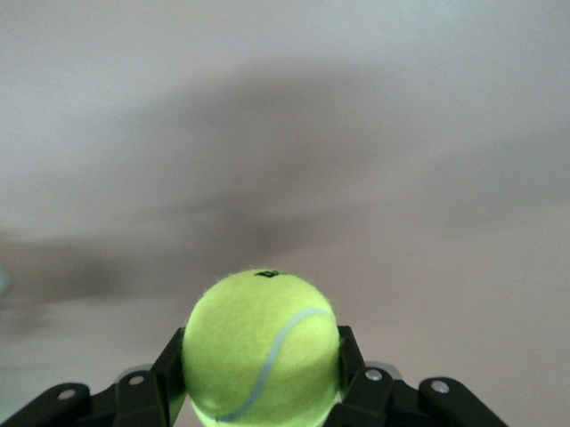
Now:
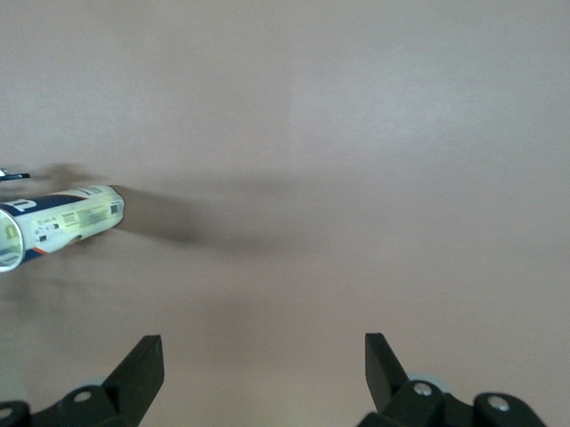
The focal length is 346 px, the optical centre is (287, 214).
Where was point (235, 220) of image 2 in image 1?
[163, 255]
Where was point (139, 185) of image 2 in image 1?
[2, 234]
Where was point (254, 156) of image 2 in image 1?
[149, 145]
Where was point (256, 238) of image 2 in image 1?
[207, 275]
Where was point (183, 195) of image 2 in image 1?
[70, 235]
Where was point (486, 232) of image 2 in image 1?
out of view
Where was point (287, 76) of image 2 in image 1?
out of view
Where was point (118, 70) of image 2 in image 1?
out of view
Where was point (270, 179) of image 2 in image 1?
[192, 179]
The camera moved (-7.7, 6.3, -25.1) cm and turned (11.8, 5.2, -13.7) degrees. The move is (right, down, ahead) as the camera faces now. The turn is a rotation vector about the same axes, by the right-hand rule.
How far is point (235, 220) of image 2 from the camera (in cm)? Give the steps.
Match in image 1: (163, 255)
Lens distortion: small
Without the rotation = (163, 255) rotated by (-11.8, -5.2, 13.7) degrees = (105, 295)
Disparity in x = 105 - 235 = -130 px
Pixels from centre = 105 - 287 = -182 px
Depth = (focal length * move right - pixels from centre * move ahead) / disparity = (346 * (-7.7) - (-182) * (-25.1)) / (-130) = (-2664.2 - 4568.2) / (-130) = -7232.4 / (-130) = 55.6 cm
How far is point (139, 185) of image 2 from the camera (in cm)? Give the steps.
Match in image 1: (2, 234)
Lens distortion: small
Without the rotation = (2, 234) rotated by (-11.8, -5.2, 13.7) degrees = (-64, 231)
Disparity in x = -64 - 139 = -203 px
Pixels from centre = -64 - 287 = -351 px
Depth = (focal length * move right - pixels from centre * move ahead) / disparity = (346 * (-7.7) - (-351) * (-25.1)) / (-203) = (-2664.2 - 8810.1) / (-203) = -11474.3 / (-203) = 56.5 cm
